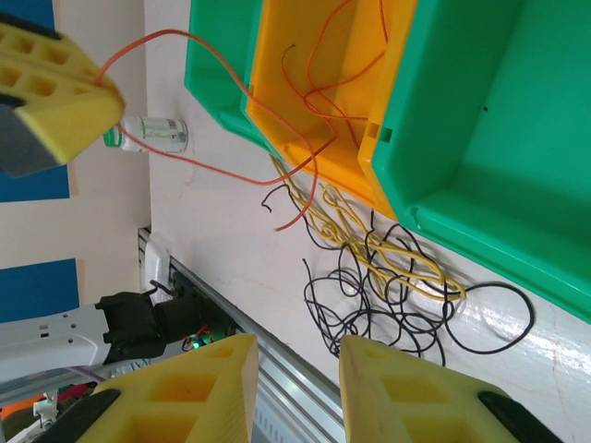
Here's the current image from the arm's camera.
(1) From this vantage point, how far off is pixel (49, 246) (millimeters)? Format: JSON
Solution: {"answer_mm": 687}
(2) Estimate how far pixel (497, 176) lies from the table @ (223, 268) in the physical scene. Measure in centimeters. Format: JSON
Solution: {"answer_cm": 37.1}
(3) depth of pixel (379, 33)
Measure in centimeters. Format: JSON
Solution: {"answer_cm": 25.8}
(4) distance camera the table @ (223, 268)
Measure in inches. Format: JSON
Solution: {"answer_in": 19.6}
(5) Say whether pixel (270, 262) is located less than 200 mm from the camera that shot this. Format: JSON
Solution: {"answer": false}
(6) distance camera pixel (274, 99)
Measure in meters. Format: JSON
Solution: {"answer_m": 0.266}
